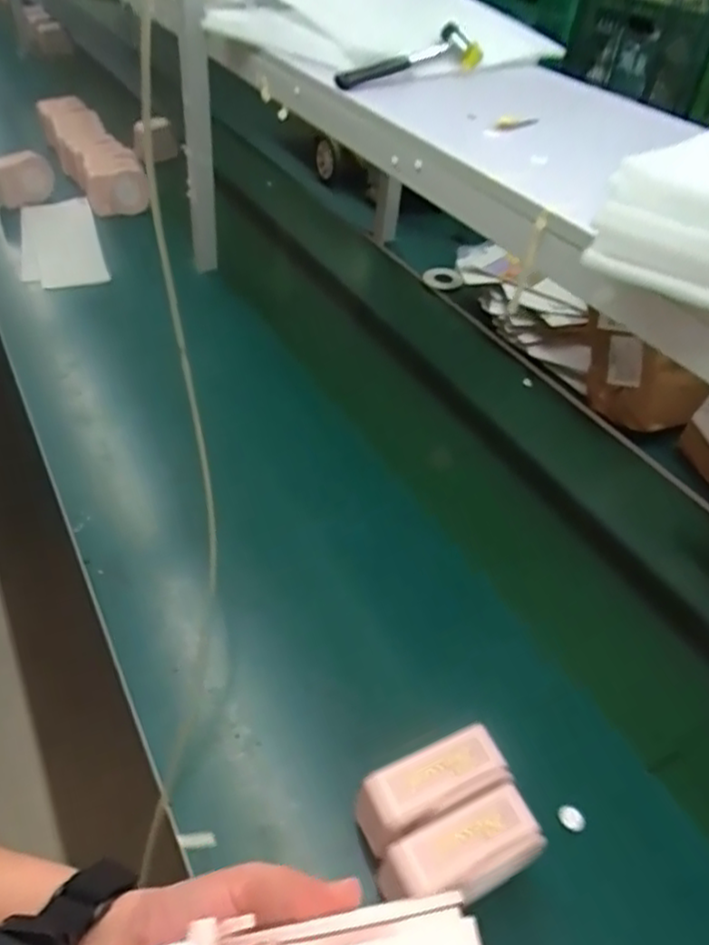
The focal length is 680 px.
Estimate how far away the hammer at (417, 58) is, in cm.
90.4
